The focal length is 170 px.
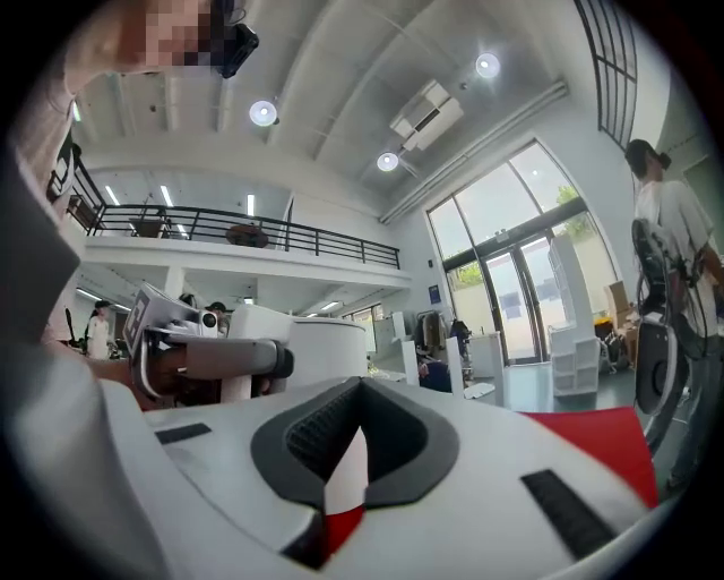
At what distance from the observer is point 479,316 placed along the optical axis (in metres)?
3.306

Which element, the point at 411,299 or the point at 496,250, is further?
the point at 411,299

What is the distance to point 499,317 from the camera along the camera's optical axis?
296.2 cm

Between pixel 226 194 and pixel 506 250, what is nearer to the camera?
pixel 506 250

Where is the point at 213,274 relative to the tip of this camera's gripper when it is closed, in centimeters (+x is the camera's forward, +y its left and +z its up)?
(239.8, 269.0, 32.0)

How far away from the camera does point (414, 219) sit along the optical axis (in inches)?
175.55

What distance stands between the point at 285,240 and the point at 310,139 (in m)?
2.669

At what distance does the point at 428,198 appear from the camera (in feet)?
13.406

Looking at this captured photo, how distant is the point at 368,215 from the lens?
471.3 cm

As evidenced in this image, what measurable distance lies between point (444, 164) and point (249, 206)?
17.687ft

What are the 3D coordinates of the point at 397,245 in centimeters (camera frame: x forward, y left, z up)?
(492.5, -104.4, 131.3)

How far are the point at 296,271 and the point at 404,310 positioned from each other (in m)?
2.963

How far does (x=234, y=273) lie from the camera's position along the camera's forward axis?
261.5 cm

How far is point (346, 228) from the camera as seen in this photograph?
164.64 inches

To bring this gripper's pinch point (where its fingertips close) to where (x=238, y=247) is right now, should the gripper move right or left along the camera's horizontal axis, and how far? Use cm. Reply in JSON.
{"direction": "left", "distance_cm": 215.8}

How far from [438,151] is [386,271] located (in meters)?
3.416

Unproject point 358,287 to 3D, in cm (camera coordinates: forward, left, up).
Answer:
(424.9, 11.1, 5.7)

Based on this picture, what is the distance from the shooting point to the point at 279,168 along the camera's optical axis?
3454 millimetres

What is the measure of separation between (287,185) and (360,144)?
6.711 ft

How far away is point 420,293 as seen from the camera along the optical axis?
4239 mm

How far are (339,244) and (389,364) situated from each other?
11.055 ft

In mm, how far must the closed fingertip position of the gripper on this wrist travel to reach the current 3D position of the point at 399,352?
4417

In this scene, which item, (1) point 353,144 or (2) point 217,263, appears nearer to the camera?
(2) point 217,263

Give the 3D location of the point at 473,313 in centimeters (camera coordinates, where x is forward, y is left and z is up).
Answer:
(341.3, -248.1, -53.2)

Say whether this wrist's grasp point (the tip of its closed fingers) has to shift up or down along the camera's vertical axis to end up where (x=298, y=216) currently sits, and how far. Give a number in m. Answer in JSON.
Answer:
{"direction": "up", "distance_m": 1.706}

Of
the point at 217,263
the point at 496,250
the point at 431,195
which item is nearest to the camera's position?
the point at 217,263

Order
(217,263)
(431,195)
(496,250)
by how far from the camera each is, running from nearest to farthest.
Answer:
(217,263)
(496,250)
(431,195)
